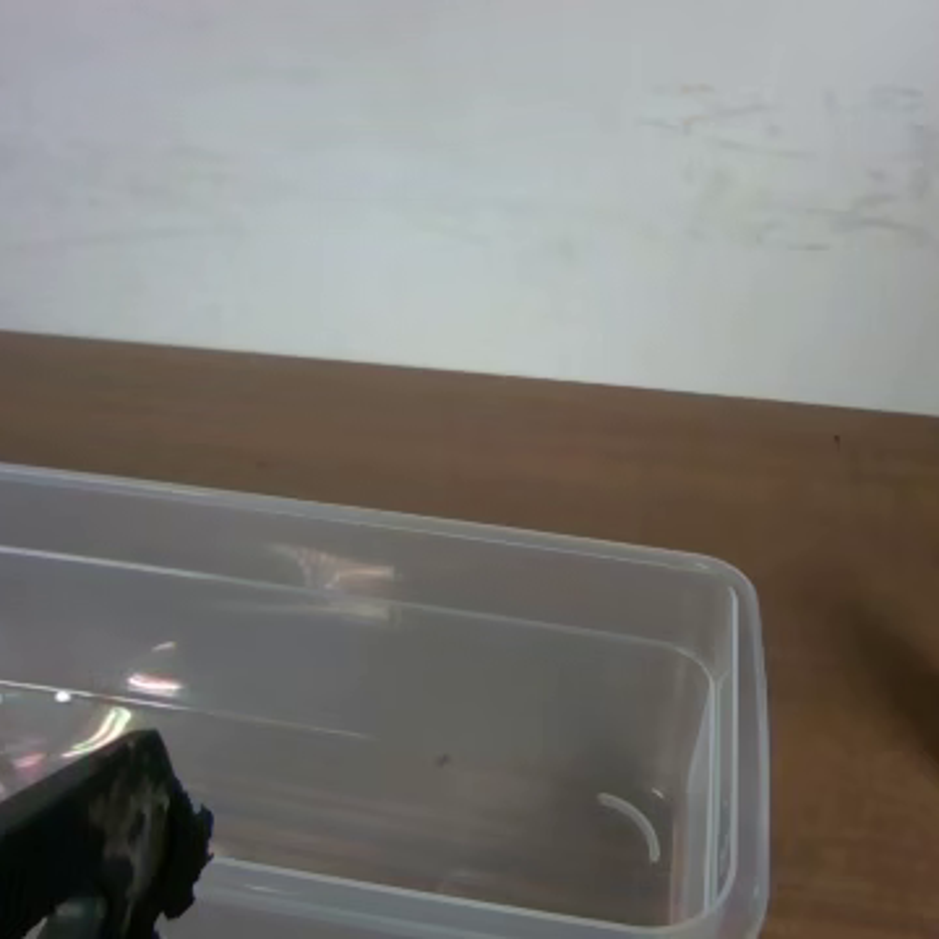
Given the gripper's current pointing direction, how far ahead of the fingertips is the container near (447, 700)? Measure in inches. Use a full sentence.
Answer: Only counting the approach direction, the container near (447, 700) is forward of the fingertip plane by 6.7 inches.
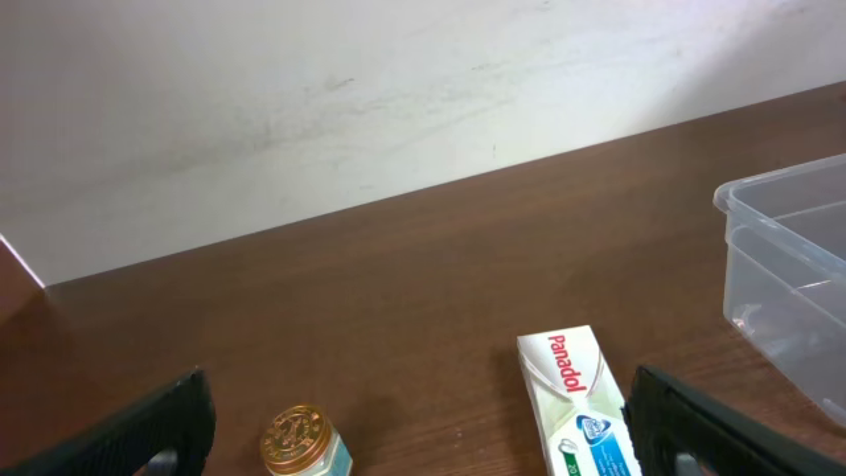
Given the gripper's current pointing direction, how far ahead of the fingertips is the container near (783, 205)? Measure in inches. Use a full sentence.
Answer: Only counting the approach direction, the container near (783, 205) is forward of the fingertip plane by 7.4 inches.
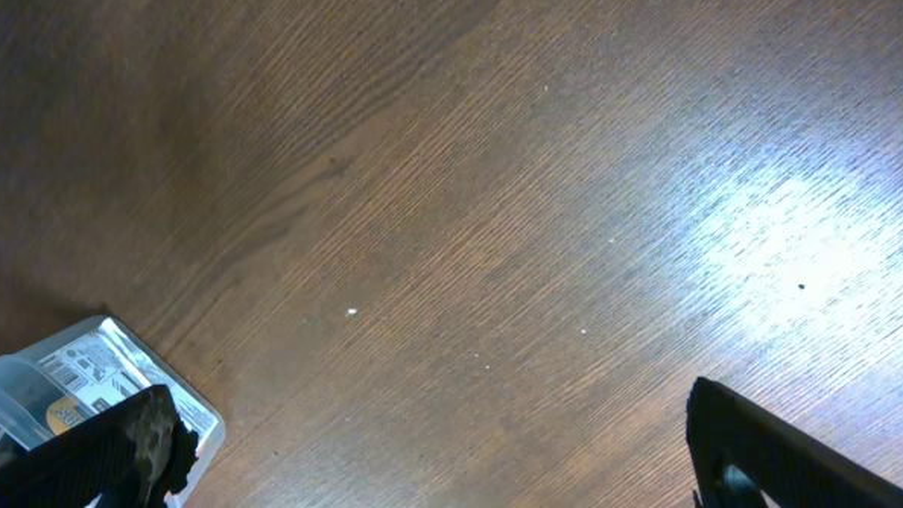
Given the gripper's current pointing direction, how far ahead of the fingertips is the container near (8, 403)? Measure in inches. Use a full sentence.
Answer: Only counting the approach direction, the container near (8, 403) is forward of the fingertip plane by 3.6 inches.
